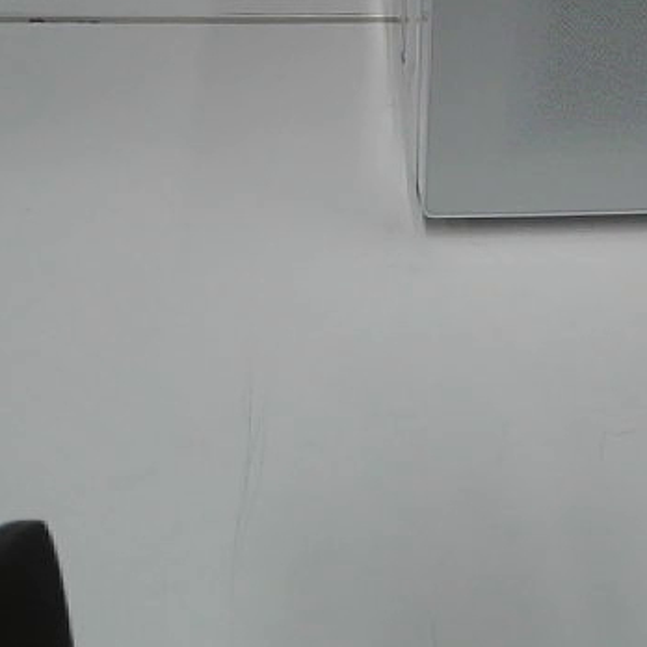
[request] Give me the in-plane correction for aiming the gripper at the microwave located at [584, 75].
[reply] Right: 78 mm, up: 36 mm.
[request] Quick one: depth of the microwave located at [584, 75]?
[reply] 461 mm.
